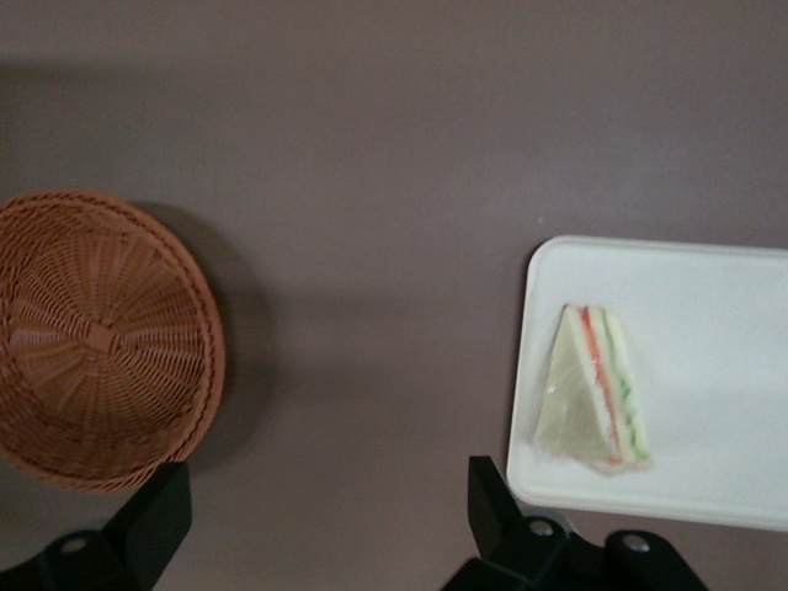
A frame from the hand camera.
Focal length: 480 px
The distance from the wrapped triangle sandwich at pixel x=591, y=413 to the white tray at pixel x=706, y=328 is 0.132 m.
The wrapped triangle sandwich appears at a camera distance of 0.466 m.
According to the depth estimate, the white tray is 0.446 m from the camera.
